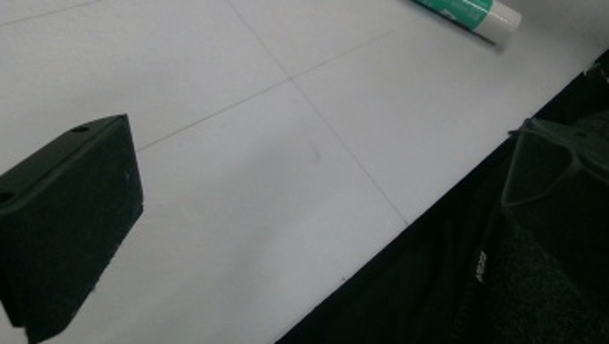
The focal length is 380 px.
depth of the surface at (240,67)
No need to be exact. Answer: 9 inches
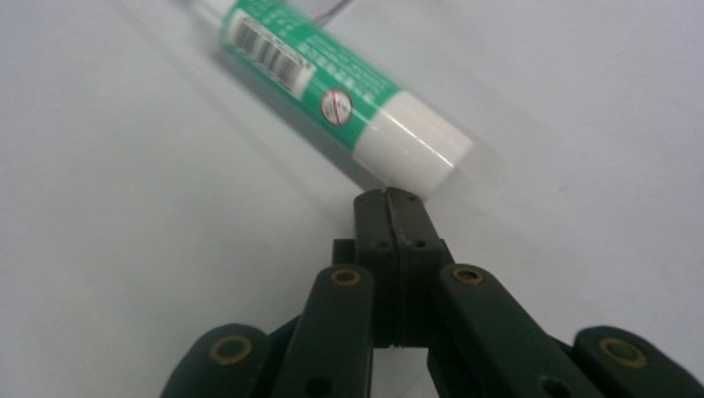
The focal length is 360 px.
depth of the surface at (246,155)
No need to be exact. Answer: 5 inches
